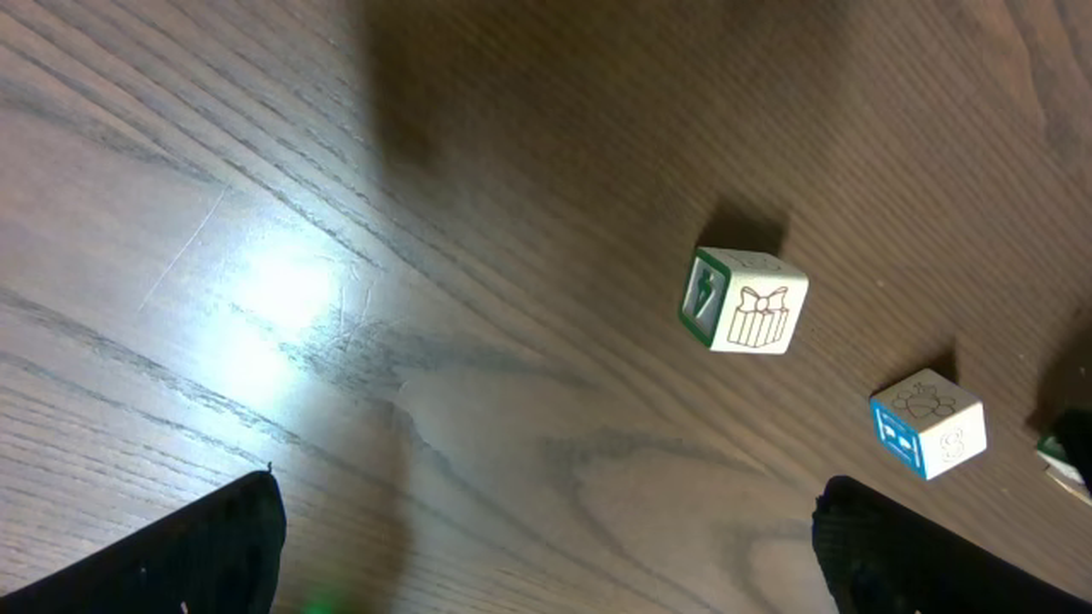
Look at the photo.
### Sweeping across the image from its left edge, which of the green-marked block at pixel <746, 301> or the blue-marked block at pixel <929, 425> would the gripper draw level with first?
the green-marked block

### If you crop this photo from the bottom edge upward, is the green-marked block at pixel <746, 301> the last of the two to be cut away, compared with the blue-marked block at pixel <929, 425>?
yes

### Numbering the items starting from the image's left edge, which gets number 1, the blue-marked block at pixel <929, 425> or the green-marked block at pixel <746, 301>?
the green-marked block

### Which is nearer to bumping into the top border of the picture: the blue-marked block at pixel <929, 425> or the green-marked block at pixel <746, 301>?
the green-marked block

